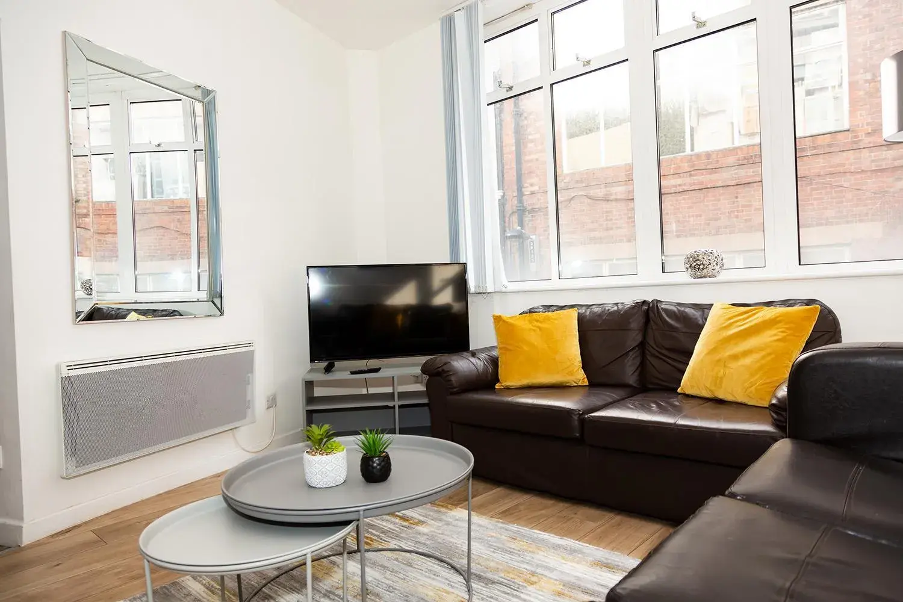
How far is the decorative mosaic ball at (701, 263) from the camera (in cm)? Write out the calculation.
Opposite edges: (683, 263), (724, 263)
Actual span ~ 22.6 cm
Span in the image = 724 - 683 = 41 px
Focal length ~ 580 px
Distance = focal length * actual span / span in the image = 580 * 22.6 / 41 = 319.7 cm
